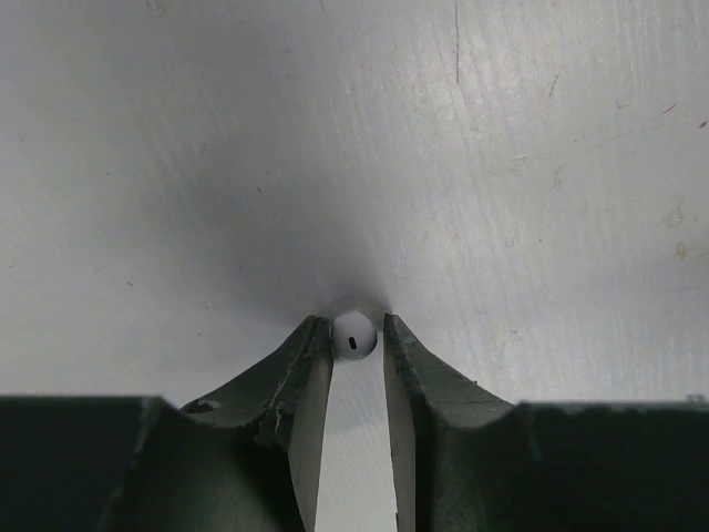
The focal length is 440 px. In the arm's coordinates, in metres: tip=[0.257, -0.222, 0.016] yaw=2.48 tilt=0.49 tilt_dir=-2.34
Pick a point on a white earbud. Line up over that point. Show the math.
White earbud: pixel (352, 329)
Spot straight below the gripper: (355, 322)
Offset right in the image ≈ -0.001 m
Offset up in the image ≈ 0.000 m
Image right, in the arm's axes = (cos(yaw), sin(yaw)) = (cos(2.48), sin(2.48)) = (-0.789, 0.614)
Image up, in the arm's axes = (-sin(yaw), cos(yaw)) = (-0.614, -0.789)
Move = offset right * image right + offset up * image up = -0.001 * (-0.789, 0.614) + 0.000 * (-0.614, -0.789) = (0.001, -0.001) m
Target = tip + move = (0.257, -0.222) + (0.001, -0.001) = (0.258, -0.223) m
Distance to move = sqrt(0.001^2 + (-0.001)^2) = 0.001 m
Lined up before moving (within 0.02 m)? 0.001 < 0.02, so yes
